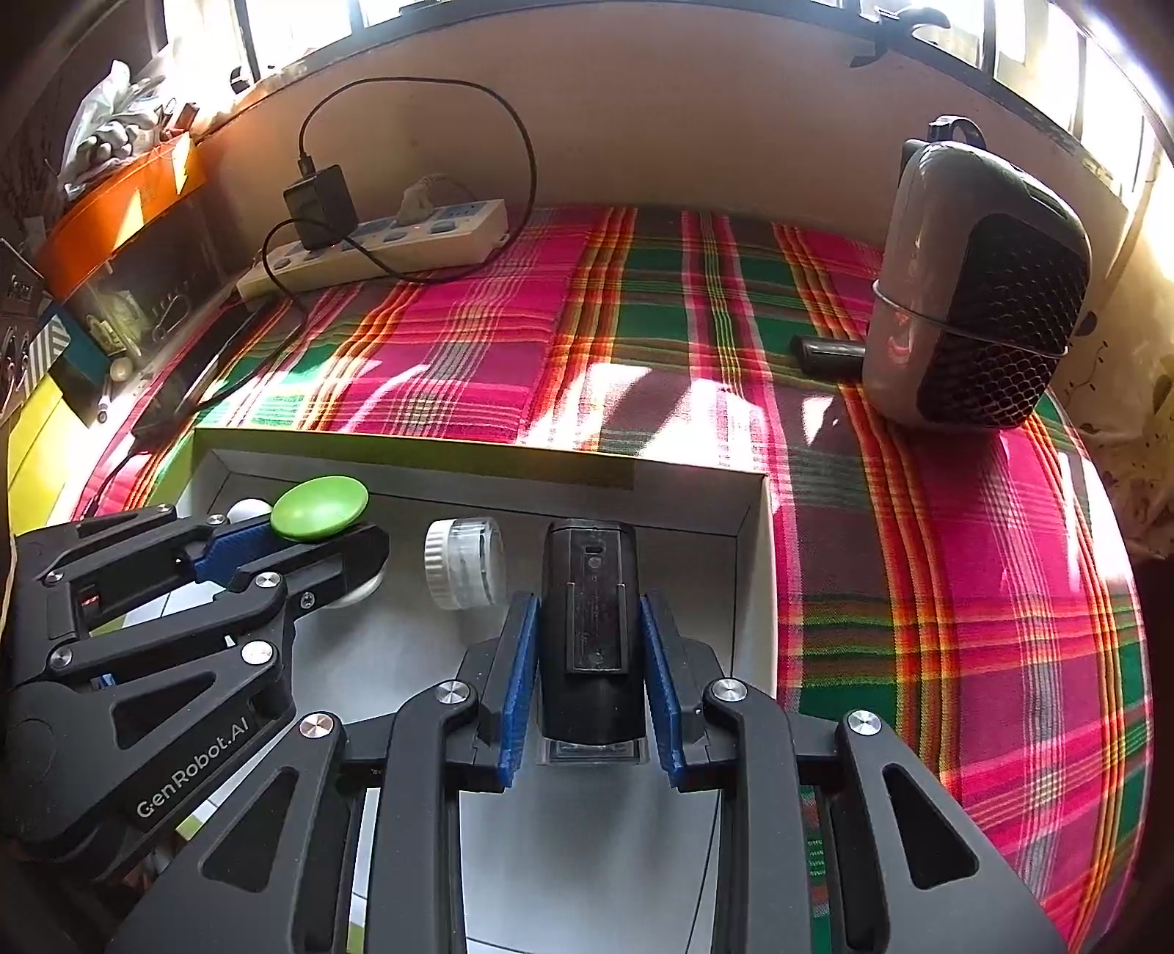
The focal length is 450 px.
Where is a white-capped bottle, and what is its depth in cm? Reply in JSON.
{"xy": [462, 562], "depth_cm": 11.7}
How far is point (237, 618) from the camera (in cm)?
7.6
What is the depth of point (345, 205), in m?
0.285
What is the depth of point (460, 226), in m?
0.267
